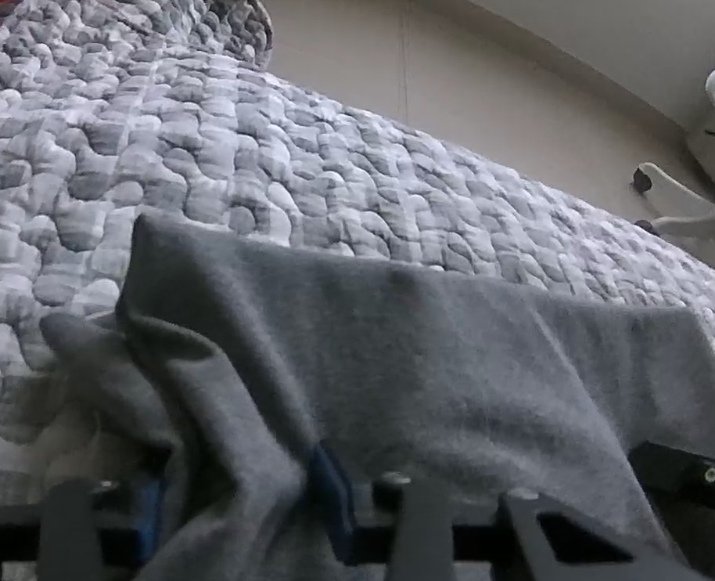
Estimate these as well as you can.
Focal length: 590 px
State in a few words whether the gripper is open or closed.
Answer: It is open.
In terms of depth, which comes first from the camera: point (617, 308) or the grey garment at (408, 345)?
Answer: the grey garment at (408, 345)
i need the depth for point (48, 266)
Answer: Approximately 18.4 centimetres.
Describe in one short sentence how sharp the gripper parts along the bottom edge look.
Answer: The gripper parts along the bottom edge look blurry and out of focus.
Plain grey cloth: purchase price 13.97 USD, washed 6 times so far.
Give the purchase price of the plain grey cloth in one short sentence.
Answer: The plain grey cloth cost 13.97 USD.
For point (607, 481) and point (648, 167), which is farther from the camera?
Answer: I think point (648, 167).
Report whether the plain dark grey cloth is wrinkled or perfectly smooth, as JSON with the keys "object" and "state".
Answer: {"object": "plain dark grey cloth", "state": "wrinkled"}
